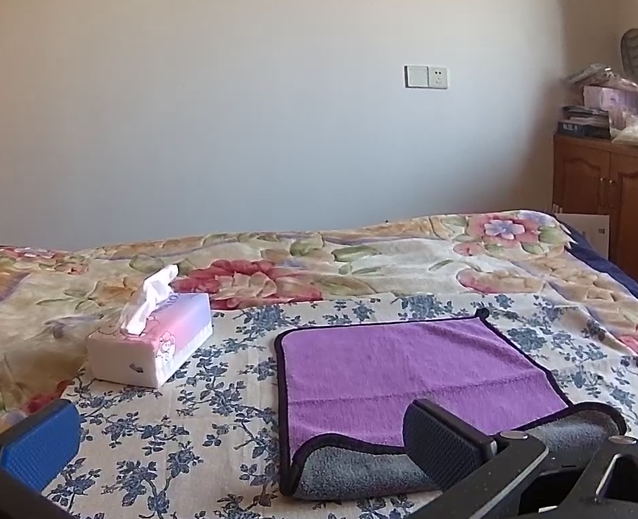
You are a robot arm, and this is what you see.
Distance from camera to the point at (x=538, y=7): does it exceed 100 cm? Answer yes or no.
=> Yes
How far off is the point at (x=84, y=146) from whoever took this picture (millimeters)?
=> 1630 mm
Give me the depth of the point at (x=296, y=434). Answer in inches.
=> 15.6 in
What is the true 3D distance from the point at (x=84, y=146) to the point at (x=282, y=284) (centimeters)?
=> 118.7 cm
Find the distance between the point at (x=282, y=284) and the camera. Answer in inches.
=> 33.4 in
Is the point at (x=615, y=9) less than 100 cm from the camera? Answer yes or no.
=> No
